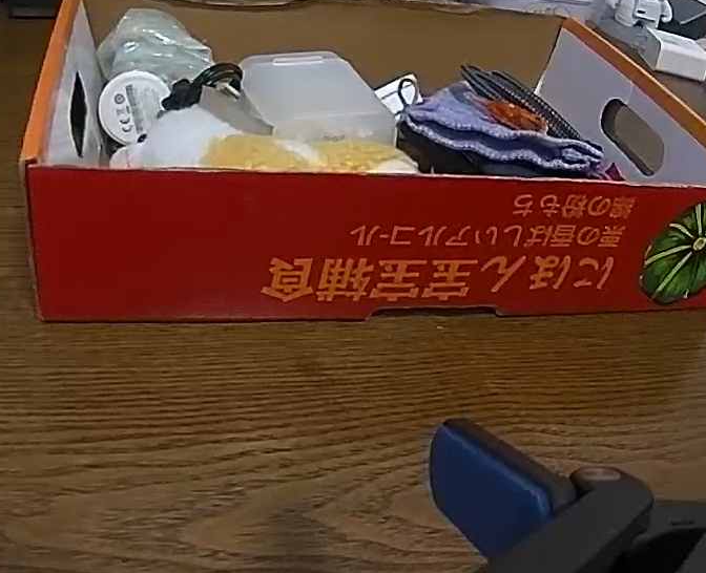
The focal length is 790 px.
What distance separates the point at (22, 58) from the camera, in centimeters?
I'd estimate 49.4 centimeters.
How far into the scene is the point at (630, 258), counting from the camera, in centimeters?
33.5 centimeters or so.
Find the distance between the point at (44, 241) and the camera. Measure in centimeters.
Around 26.3 centimeters.
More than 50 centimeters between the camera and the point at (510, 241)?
no
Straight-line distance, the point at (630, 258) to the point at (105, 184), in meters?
Just about 0.226 meters.
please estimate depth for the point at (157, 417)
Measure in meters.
Looks like 0.263 meters.
